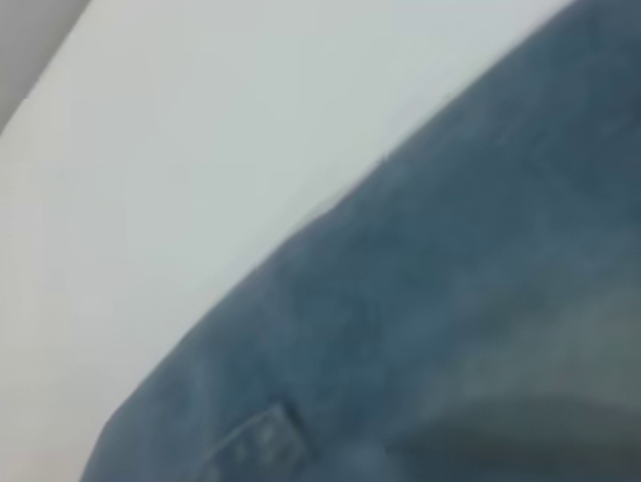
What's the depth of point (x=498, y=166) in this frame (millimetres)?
Seen from the camera, point (x=498, y=166) lies at a depth of 267 mm.
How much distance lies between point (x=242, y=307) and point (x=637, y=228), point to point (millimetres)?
From point (x=242, y=307) to point (x=637, y=228) it is 157 mm.
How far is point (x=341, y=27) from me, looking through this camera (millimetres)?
Point (x=341, y=27) is at a depth of 316 mm.
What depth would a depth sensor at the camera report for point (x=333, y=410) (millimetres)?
The depth of point (x=333, y=410) is 331 mm.
